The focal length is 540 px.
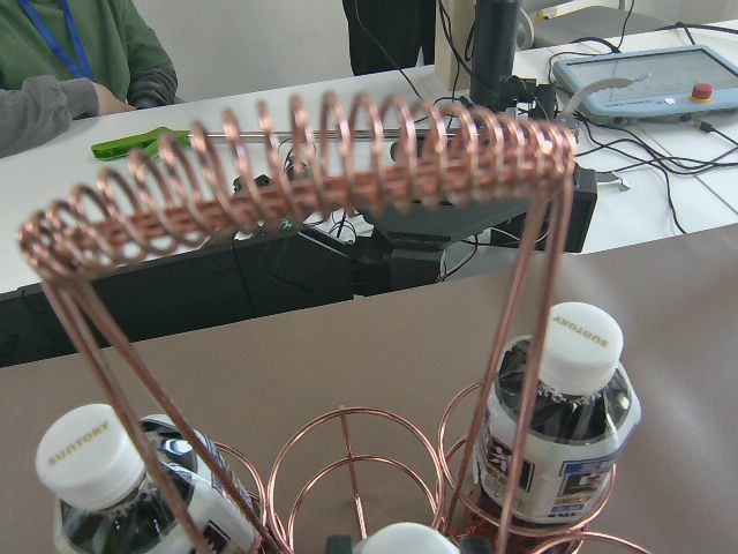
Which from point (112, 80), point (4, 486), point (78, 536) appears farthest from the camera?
point (112, 80)

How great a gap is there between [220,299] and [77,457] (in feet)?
1.193

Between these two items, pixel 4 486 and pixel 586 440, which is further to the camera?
pixel 4 486

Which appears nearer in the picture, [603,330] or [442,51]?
[603,330]

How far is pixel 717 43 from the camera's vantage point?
42.36 inches

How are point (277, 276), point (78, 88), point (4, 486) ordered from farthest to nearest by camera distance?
point (78, 88), point (277, 276), point (4, 486)

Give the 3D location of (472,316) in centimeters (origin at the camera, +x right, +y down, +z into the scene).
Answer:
(9.2, 3.3, 47.9)

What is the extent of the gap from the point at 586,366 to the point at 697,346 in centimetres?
32.4

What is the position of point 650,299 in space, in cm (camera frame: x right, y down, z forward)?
(25.3, 1.7, 48.1)

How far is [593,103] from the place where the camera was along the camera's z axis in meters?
0.877

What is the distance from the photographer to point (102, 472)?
168mm

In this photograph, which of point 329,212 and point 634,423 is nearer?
point 329,212

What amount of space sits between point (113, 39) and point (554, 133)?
51.95 inches

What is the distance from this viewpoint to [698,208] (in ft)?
2.395

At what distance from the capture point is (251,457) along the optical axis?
0.395 meters

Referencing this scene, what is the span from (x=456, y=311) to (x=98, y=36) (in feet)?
3.559

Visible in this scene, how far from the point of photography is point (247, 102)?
1.021m

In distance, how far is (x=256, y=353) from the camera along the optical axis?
0.463 metres

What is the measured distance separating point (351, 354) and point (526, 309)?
0.162 meters

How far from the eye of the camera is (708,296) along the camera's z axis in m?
0.480

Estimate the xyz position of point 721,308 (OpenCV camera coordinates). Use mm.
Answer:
(309, 25, 470)

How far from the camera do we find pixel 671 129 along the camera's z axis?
868mm

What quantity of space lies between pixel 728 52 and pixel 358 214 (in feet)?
2.888
